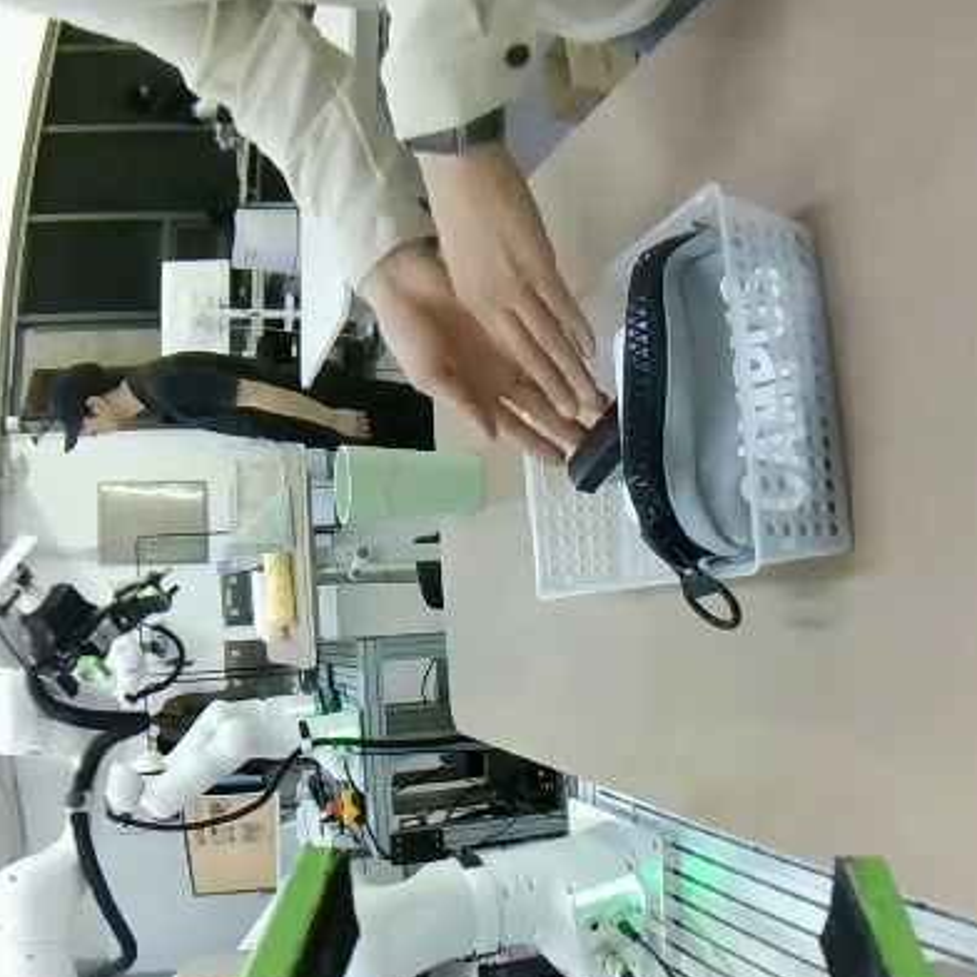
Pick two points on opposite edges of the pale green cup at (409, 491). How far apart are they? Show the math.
Real size: about 6.7 cm
Edge pixels: (409, 452), (409, 517)
Size in pixels = 517 - 452 = 65 px
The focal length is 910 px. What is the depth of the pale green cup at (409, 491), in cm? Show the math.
Depth = focal length * real size / size in pixels = 910 * 6.7 / 65 = 93.8 cm
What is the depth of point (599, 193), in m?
0.727
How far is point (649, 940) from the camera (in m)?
0.882
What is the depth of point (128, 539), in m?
4.028
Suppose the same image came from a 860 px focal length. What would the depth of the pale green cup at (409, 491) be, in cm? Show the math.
Depth = focal length * real size / size in pixels = 860 * 6.7 / 65 = 88.6 cm
